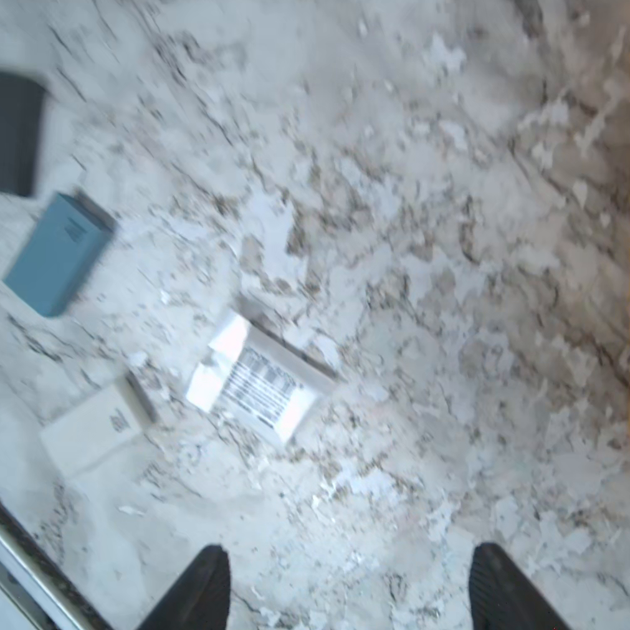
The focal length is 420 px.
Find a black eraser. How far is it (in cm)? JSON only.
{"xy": [3, 132], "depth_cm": 17.0}
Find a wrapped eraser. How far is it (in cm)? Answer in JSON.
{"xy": [262, 384], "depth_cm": 17.0}
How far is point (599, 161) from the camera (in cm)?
16.1
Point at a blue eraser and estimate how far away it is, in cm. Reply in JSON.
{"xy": [57, 255], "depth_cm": 17.3}
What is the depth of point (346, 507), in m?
0.186
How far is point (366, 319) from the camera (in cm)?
17.6
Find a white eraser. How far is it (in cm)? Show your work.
Pixel: (93, 429)
Endpoints: (52, 459), (145, 394)
Size in the image = sqrt((145 - 52)^2 + (459 - 394)^2) = 113 px
Actual size: about 4.8 cm
Depth = focal length * actual size / size in the image = 420 * 4.8 / 113 = 17.8 cm
